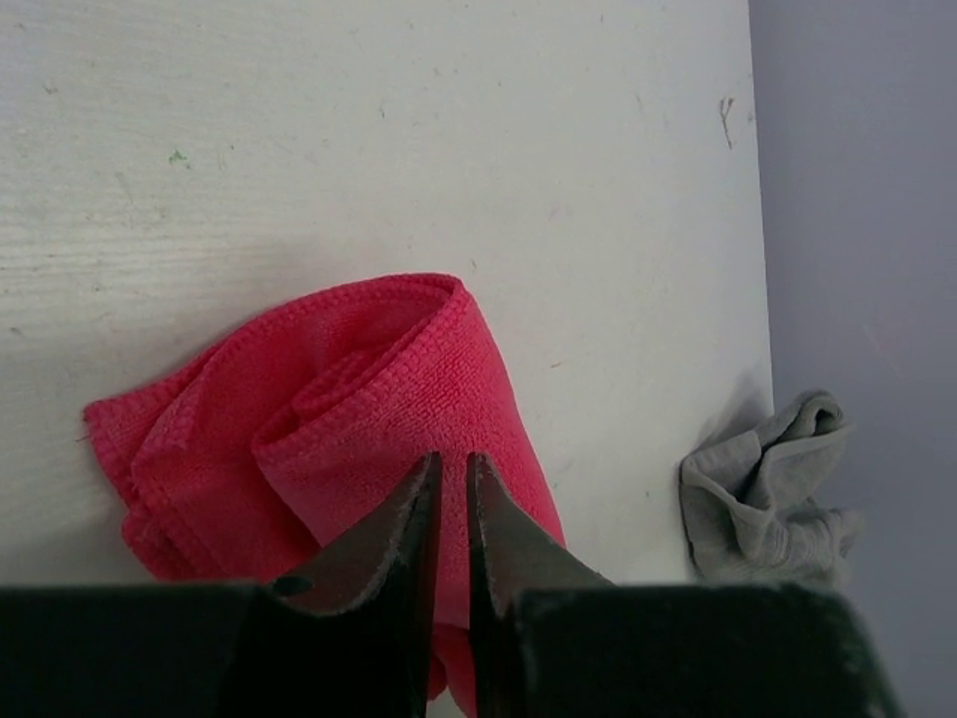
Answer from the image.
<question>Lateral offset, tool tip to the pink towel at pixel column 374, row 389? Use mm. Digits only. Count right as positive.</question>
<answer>-20</answer>
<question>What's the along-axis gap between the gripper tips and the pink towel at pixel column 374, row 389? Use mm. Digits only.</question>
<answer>11</answer>
